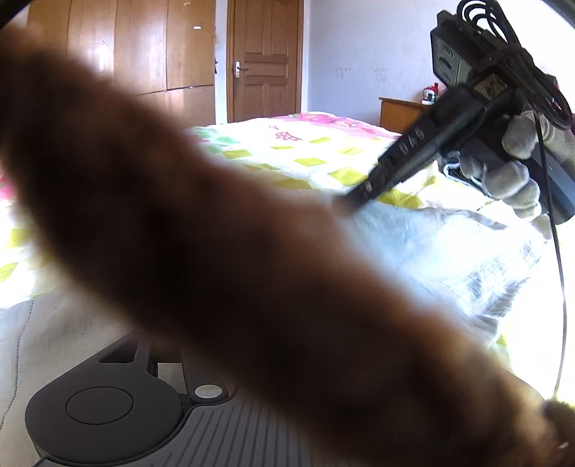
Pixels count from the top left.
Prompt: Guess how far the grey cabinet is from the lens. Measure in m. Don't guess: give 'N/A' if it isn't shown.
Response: N/A

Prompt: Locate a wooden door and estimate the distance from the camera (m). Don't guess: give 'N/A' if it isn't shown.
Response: x=265, y=61, 2.39 meters

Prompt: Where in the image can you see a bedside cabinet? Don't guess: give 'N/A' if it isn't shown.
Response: x=399, y=115

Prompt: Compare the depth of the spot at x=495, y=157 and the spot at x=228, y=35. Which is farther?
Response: the spot at x=228, y=35

